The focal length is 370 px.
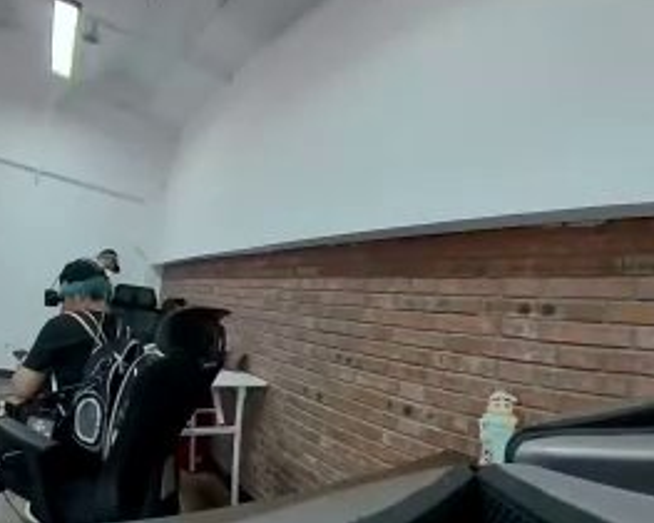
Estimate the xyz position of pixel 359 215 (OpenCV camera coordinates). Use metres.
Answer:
(0.113, -0.168, 1.387)

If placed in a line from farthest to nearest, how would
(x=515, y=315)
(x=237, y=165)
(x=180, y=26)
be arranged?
(x=180, y=26)
(x=237, y=165)
(x=515, y=315)

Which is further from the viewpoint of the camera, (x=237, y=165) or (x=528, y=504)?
(x=237, y=165)

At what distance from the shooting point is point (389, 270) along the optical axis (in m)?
1.386

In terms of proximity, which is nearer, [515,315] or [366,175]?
[515,315]

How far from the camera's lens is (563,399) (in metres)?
0.763

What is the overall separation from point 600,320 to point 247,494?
2080 millimetres

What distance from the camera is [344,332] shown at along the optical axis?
153.6 centimetres

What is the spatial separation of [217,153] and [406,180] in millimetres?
2377

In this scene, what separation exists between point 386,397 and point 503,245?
2.198 feet

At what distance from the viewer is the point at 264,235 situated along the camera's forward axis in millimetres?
2028

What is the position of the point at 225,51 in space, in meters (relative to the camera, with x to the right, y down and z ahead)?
(-0.984, -1.824, 3.274)

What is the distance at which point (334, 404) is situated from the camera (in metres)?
1.507

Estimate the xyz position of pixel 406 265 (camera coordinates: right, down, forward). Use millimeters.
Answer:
(275, 12, 1317)

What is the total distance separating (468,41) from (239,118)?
2148 mm

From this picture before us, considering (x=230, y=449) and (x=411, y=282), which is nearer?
(x=411, y=282)

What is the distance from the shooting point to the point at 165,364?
1107 millimetres

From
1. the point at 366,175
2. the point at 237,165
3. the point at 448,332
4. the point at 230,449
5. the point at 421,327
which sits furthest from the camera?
the point at 237,165

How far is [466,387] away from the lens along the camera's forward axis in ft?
3.317

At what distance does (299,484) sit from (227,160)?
223.6cm

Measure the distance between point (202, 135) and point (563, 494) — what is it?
13.747ft

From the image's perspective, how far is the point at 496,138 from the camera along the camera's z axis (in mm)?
955

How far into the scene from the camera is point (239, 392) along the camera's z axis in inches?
75.08
